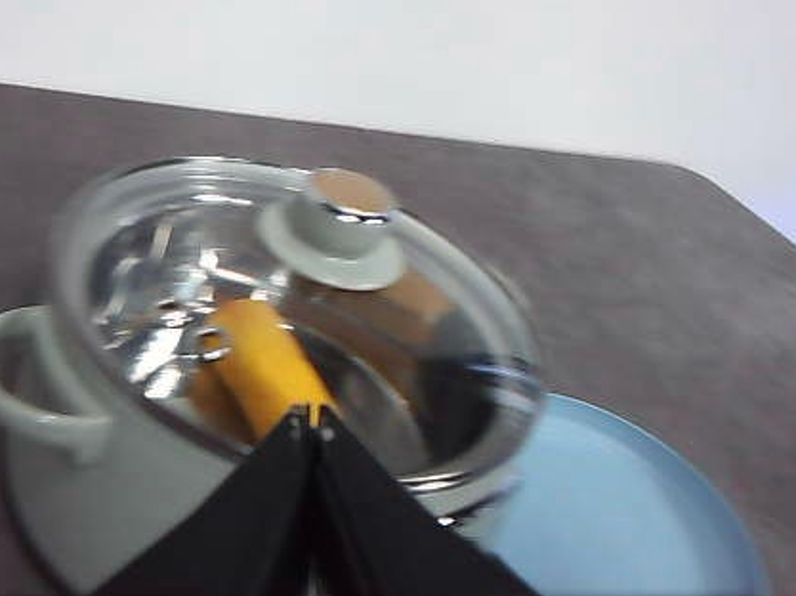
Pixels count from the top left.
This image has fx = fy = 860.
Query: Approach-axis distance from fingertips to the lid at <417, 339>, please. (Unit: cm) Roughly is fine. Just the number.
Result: 33
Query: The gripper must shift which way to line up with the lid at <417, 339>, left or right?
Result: right
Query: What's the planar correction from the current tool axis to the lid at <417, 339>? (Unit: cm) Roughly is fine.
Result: right: 6 / down: 14
